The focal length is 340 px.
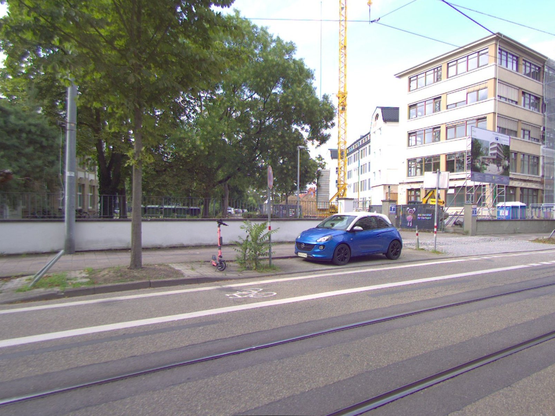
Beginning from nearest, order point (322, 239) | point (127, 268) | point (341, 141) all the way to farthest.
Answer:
point (127, 268) → point (322, 239) → point (341, 141)

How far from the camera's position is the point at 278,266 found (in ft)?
29.6

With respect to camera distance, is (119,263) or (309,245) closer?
(119,263)

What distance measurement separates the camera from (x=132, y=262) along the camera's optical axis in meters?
7.56

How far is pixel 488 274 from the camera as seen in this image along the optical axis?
803 cm

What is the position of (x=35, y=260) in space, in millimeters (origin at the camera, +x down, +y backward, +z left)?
(1290, -8627, 6159)

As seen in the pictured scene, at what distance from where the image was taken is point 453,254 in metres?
12.3

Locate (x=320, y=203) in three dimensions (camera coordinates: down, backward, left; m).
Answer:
(-0.61, -45.38, -5.67)

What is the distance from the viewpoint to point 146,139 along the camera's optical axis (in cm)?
797

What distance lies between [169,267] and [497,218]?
2368 centimetres

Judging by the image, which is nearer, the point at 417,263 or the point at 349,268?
the point at 349,268

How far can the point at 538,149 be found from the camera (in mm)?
46277

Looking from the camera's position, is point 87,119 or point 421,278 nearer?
point 421,278

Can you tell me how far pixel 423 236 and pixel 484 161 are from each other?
945cm

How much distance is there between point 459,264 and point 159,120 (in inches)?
346

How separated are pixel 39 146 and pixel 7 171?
3699 mm

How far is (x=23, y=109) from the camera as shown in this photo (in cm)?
1498

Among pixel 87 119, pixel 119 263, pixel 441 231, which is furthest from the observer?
pixel 441 231

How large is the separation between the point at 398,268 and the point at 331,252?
1.85 meters

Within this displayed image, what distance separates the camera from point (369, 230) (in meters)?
10.5

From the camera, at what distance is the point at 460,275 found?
25.9ft

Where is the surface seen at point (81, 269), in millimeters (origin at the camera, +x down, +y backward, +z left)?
(1325, -7598, 4388)

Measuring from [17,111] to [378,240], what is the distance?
51.9ft
